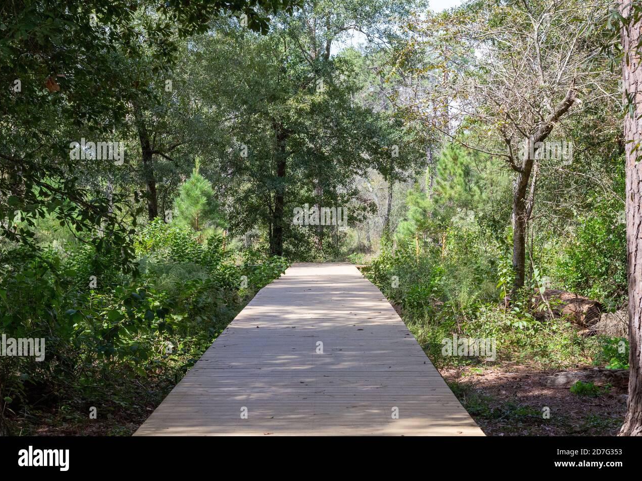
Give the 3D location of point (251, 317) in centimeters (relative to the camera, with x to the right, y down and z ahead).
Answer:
(-98, 109, 832)

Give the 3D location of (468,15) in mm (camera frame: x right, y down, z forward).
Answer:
(2435, -3731, 9761)

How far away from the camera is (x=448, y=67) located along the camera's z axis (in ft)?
30.8

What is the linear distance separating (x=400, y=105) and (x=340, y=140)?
1029cm

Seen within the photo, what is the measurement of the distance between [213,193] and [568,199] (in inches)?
412

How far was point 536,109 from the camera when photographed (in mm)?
8613

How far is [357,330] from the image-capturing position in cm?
734

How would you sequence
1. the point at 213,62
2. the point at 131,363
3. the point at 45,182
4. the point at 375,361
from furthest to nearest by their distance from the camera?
the point at 213,62
the point at 131,363
the point at 375,361
the point at 45,182

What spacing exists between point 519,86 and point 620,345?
3.97 meters

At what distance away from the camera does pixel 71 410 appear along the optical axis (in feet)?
18.3

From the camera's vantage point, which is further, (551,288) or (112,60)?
(551,288)

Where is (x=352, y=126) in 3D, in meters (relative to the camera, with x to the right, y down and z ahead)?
(1.07, -3.84, 19.83)

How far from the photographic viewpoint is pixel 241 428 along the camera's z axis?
4.00 meters

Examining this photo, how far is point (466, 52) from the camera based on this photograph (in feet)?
30.7

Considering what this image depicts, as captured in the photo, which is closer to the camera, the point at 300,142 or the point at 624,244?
the point at 624,244

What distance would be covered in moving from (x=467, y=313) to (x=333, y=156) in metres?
11.2

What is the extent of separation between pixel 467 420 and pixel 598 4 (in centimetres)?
616

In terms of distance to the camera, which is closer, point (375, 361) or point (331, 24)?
point (375, 361)

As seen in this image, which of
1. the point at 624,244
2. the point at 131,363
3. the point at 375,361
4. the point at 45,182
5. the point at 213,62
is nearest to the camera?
the point at 45,182

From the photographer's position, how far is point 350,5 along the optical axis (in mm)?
22345

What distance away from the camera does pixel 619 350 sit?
7.54 metres

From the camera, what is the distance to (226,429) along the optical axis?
3980 millimetres

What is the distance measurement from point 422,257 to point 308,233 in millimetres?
7822
